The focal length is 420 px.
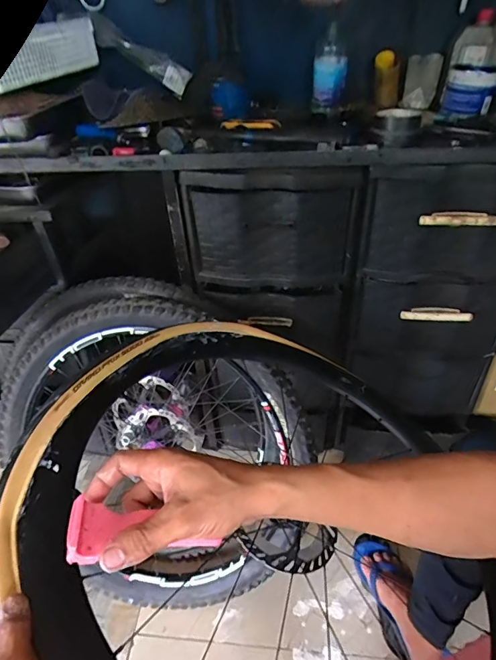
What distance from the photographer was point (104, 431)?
3.999 feet

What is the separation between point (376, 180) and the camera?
764 mm

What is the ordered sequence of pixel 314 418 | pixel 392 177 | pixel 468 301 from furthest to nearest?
pixel 314 418
pixel 468 301
pixel 392 177

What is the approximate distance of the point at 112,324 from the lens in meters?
0.839

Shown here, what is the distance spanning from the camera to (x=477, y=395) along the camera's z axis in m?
1.066

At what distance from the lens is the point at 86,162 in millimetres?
765

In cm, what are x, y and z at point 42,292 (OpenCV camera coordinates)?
(-47.1, -8.7, 97.4)

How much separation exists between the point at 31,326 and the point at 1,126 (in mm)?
425

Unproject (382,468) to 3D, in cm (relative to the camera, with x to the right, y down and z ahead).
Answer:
(11.5, 11.9, 36.4)

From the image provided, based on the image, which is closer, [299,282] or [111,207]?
[299,282]

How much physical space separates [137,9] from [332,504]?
3.632 feet

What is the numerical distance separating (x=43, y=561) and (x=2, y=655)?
0.085m

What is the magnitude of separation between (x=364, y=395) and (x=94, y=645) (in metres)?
0.573

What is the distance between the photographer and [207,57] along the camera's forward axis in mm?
1013

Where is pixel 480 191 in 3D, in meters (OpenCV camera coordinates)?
(0.408, -0.243, 0.746)

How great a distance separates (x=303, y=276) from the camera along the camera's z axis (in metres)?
0.892

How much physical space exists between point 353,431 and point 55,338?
741 mm

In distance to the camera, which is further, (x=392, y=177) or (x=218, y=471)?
(x=392, y=177)

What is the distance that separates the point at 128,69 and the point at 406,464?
104.0 cm

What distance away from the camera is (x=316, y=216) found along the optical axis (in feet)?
2.656

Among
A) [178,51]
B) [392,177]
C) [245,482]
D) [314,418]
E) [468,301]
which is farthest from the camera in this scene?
[314,418]

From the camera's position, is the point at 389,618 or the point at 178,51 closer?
the point at 389,618

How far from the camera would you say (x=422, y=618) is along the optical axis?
79.2cm
